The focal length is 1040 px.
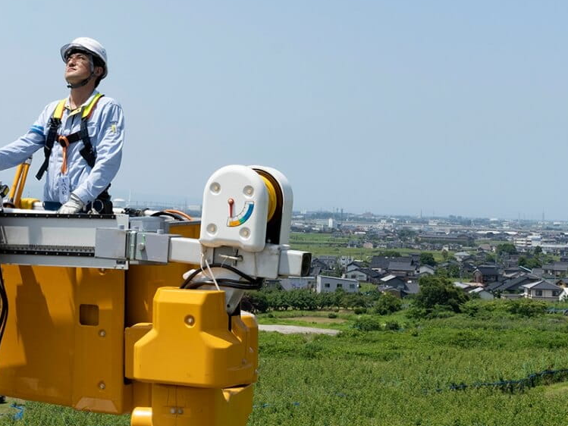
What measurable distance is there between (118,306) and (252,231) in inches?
33.3

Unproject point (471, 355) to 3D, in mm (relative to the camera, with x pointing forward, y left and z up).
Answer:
(33102, -5873, -4509)

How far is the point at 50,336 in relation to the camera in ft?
17.3

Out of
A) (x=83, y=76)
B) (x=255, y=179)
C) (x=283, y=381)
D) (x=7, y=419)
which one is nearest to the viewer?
(x=255, y=179)

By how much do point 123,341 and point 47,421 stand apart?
15529mm

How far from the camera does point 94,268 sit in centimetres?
519

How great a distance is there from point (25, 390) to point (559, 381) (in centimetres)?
2433

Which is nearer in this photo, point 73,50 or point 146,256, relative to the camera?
point 146,256

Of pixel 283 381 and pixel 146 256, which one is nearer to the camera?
pixel 146 256

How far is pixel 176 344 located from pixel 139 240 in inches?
20.3

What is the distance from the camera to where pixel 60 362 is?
526 centimetres

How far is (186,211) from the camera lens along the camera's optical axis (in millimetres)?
5713

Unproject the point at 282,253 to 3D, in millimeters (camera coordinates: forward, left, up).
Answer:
(4990, 10, -195)

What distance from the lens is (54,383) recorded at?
5.27 metres

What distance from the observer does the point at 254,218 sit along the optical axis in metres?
4.83

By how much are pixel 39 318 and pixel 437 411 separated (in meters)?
16.6

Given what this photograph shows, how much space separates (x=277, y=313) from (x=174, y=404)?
49.9m

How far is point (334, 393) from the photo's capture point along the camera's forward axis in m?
23.4

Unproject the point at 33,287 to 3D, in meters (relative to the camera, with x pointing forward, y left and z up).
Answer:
(5.28, 1.29, -0.38)

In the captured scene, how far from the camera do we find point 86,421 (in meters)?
20.1

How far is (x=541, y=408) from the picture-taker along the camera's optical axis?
824 inches

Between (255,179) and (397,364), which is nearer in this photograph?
(255,179)

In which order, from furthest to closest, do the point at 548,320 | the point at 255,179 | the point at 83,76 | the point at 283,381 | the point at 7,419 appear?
the point at 548,320 → the point at 283,381 → the point at 7,419 → the point at 83,76 → the point at 255,179
